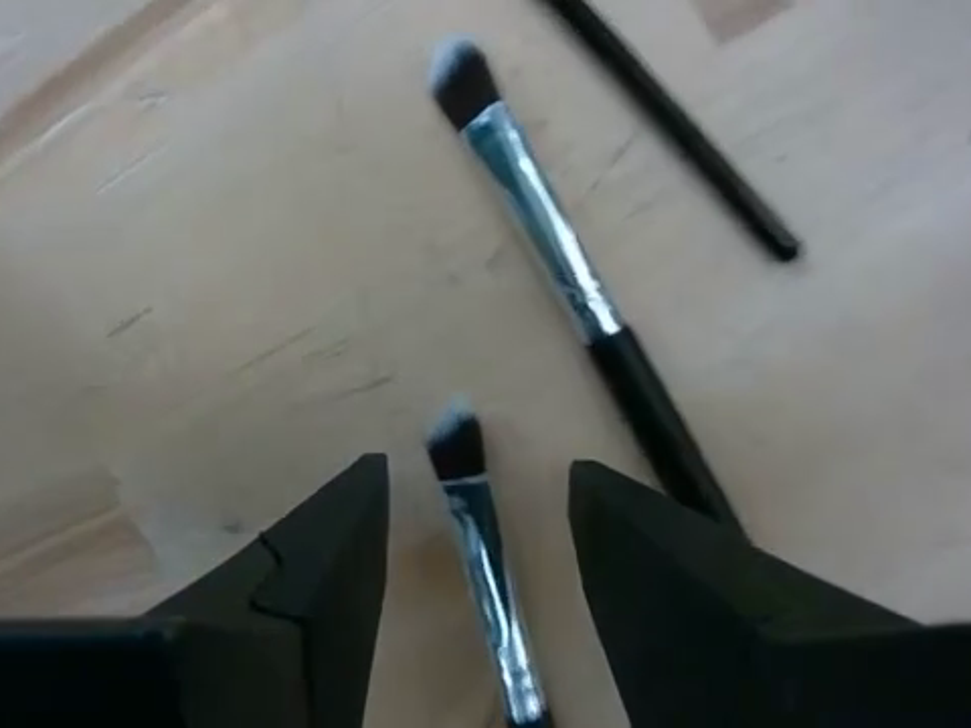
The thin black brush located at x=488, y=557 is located 1.2 centimeters from the end effector's fingertips.
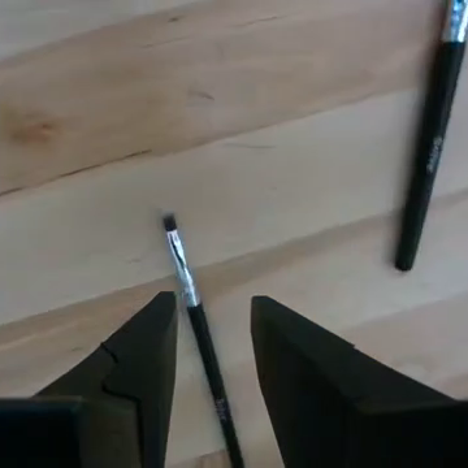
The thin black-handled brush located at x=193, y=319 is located 5.4 centimeters from the end effector's fingertips.
